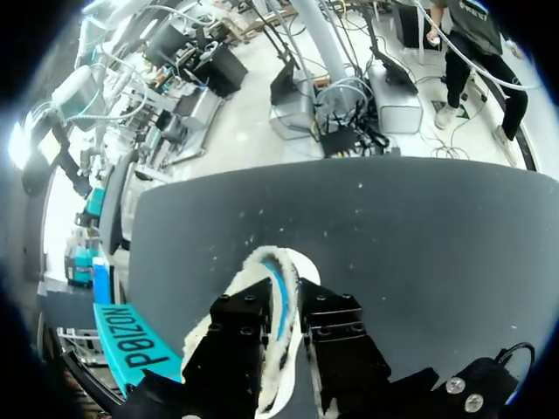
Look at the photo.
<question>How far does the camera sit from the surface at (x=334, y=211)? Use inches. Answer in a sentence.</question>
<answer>Its depth is about 7.6 inches.</answer>
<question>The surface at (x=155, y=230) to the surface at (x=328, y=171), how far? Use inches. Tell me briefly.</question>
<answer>Straight line: 16.4 inches.</answer>
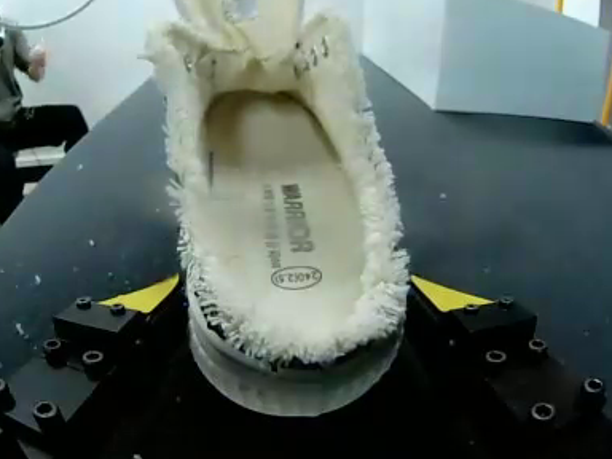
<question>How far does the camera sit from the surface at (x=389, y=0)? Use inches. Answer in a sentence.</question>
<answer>Its depth is about 16.2 inches.</answer>
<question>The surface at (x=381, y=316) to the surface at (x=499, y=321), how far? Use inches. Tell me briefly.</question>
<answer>Straight line: 1.2 inches.</answer>
